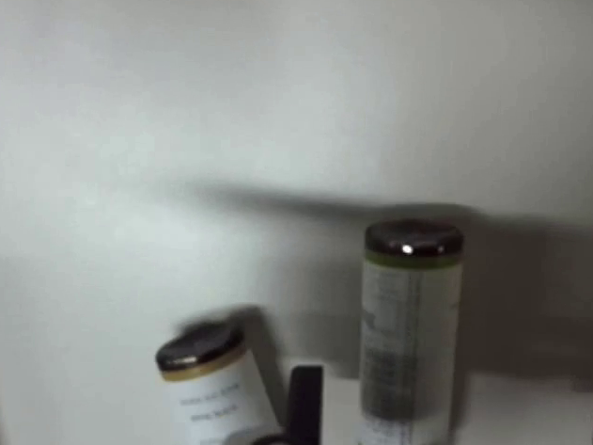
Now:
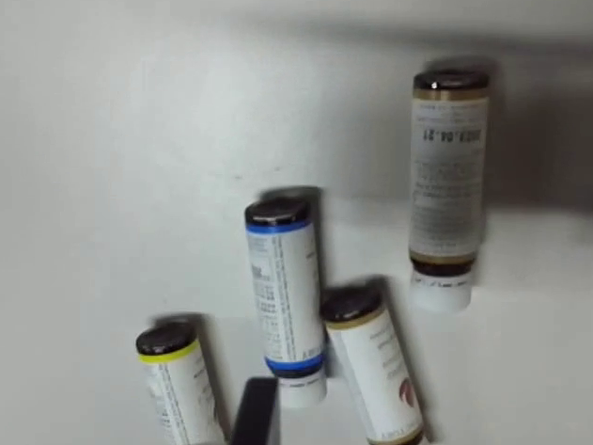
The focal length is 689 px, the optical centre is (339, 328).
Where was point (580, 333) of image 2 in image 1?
hidden
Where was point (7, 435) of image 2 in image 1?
out of view
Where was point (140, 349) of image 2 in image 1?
out of view
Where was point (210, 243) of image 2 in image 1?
out of view
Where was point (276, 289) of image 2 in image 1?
out of view
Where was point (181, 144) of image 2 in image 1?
out of view
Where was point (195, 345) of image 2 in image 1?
out of view
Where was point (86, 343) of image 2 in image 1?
out of view
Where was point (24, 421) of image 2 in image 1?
out of view
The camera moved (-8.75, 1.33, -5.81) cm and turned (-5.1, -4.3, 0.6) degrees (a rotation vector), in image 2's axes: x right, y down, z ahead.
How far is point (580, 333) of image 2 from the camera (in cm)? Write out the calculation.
Same point in image 1: hidden, so can't triangulate
Depth by eye ≈ 26.3 cm
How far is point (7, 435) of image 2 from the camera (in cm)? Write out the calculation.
Same point in image 1: out of view, so can't triangulate
Depth by eye ≈ 31.9 cm
